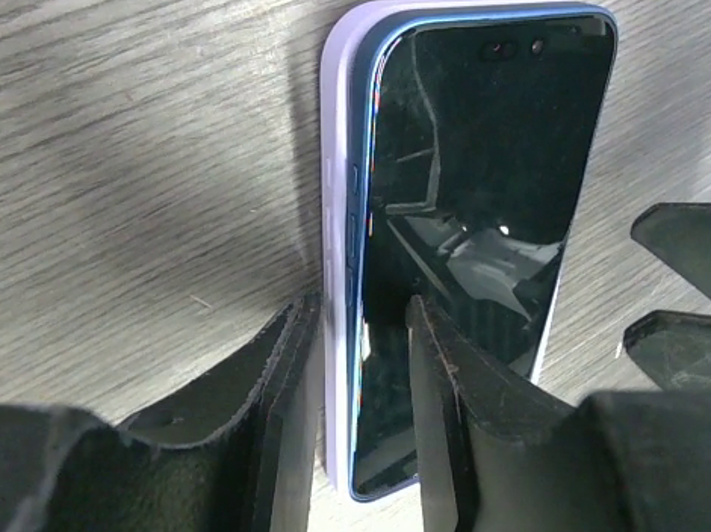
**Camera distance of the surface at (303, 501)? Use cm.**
~10.9 cm.

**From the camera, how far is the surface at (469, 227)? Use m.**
~0.143 m.

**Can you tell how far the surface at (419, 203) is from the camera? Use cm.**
~13.2 cm.

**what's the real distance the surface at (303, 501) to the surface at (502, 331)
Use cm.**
~8.5 cm.

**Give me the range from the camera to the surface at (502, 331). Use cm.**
~17.1 cm.

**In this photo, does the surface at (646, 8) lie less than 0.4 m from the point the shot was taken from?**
Yes.

